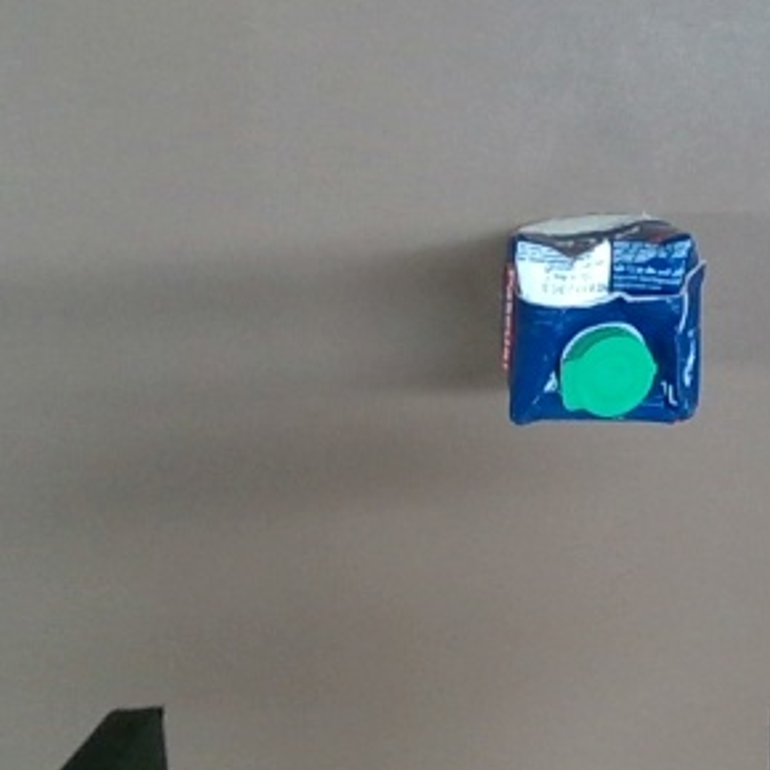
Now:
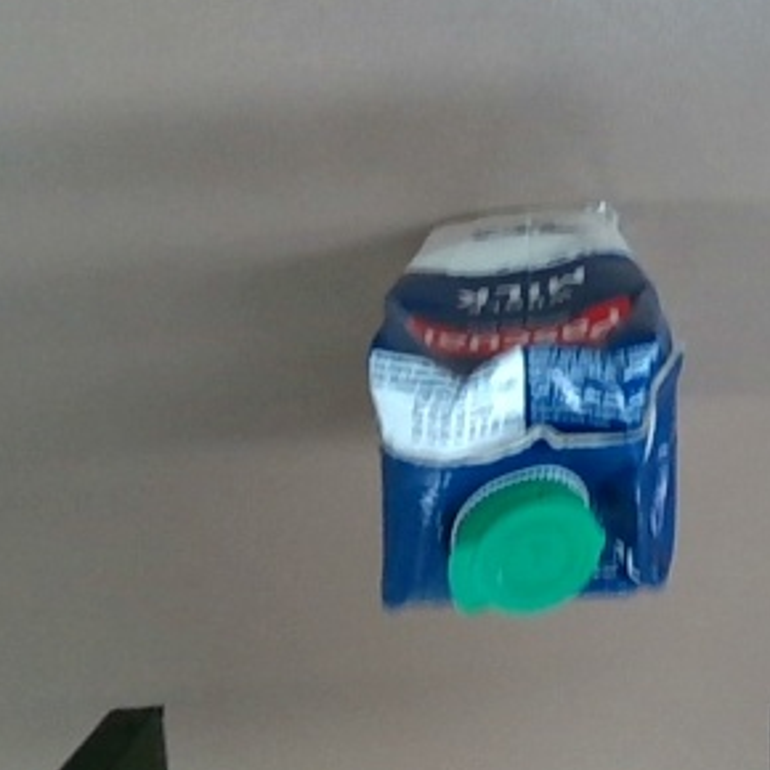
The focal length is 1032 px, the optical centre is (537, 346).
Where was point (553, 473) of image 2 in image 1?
[625, 327]
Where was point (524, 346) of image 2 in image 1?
[610, 240]
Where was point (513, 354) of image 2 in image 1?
[603, 244]
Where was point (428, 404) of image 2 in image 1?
[553, 270]
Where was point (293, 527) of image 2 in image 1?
[401, 460]
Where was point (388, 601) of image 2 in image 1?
[515, 413]
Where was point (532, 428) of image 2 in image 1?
[613, 292]
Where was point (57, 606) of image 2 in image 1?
[212, 521]
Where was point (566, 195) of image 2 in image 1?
[618, 206]
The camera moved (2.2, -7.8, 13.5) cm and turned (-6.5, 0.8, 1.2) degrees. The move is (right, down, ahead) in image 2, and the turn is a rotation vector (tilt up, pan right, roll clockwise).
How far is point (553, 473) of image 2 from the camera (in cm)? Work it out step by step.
In image 1: (625, 327)
Lens distortion: small
With the camera's turn undone = (625, 327) rotated by (6.5, -0.8, -1.2) degrees = (610, 208)
Parallax in y = 208 − 473 = -265 px
Pixels from centre = 208 − 346 = -138 px
Depth = (focal length × move down − pixels from centre × move ahead) / parallax = (1032 × (-7.8) − (-138) × 13.5) / (-265) = (-8049.6 − (-1863)) / (-265) = -6186.6 / (-265) = 23.3 cm
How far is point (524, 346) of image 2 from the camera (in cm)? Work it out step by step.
In image 1: (610, 240)
Lens distortion: small
With the camera's turn undone = (610, 240) rotated by (6.5, -0.8, -1.2) degrees = (593, 119)
Parallax in y = 119 − 346 = -227 px
Pixels from centre = 119 − 346 = -227 px
Depth = (focal length × move down − pixels from centre × move ahead) / parallax = (1032 × (-7.8) − (-227) × 13.5) / (-227) = (-8049.6 − (-3064.5)) / (-227) = -4985.1 / (-227) = 22.0 cm
